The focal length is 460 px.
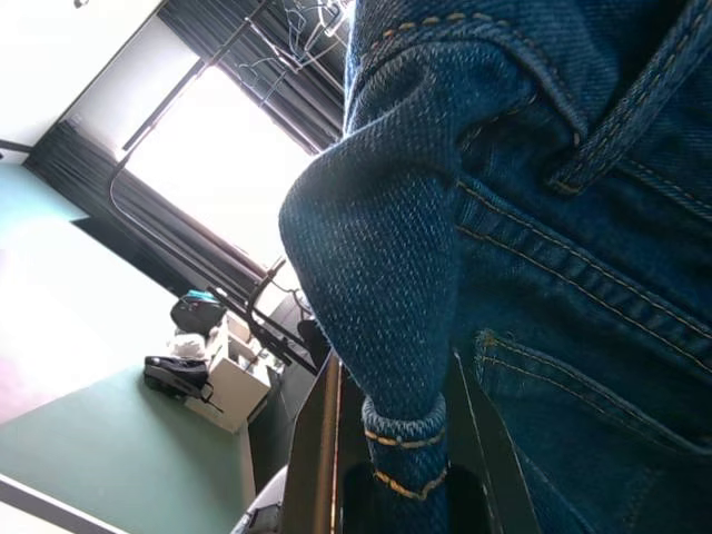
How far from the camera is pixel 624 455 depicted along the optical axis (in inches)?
5.28

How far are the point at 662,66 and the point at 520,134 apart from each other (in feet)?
0.090

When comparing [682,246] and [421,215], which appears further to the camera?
[682,246]

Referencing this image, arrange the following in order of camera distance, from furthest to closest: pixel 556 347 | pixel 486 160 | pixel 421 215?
pixel 556 347 > pixel 486 160 > pixel 421 215

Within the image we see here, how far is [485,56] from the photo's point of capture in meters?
0.063

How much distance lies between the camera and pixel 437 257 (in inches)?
2.39

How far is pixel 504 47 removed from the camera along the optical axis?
0.213 ft

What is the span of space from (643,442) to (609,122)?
10.1 cm

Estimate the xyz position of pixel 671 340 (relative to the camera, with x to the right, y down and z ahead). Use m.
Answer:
(0.080, 0.019, 0.114)

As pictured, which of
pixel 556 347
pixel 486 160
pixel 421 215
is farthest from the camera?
pixel 556 347

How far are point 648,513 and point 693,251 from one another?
83 millimetres

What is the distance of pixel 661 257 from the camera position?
0.108 metres

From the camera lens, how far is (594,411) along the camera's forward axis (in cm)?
12.8

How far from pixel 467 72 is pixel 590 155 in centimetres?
3.8

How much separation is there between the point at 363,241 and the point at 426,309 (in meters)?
0.012

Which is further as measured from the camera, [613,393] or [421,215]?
[613,393]

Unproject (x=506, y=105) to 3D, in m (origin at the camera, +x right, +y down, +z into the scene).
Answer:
(0.023, -0.025, 0.069)

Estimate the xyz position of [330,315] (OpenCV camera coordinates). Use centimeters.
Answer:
(-0.4, 0.7, 6.3)

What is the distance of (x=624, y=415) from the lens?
0.129 m

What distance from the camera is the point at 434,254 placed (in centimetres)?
6.1

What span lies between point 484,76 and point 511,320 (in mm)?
69

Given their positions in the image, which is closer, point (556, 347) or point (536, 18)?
point (536, 18)

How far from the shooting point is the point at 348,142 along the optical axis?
62 millimetres
